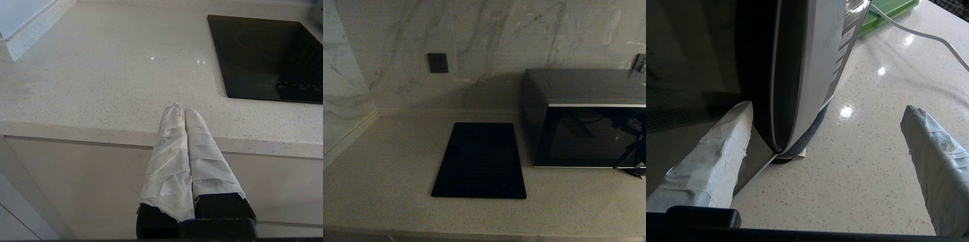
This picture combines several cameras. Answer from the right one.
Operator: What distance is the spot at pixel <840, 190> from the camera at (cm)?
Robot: Estimated at 27.4 cm.
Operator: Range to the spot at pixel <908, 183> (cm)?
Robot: Roughly 29.7 cm from the viewpoint.
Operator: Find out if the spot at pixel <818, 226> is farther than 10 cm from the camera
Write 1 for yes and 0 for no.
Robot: 1
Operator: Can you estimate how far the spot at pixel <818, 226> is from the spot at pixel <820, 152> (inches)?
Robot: That's roughly 3.6 in.
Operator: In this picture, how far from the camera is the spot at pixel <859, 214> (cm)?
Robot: About 26.3 cm.
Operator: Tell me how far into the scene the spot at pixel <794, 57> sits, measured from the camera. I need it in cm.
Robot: It's 10.3 cm away.
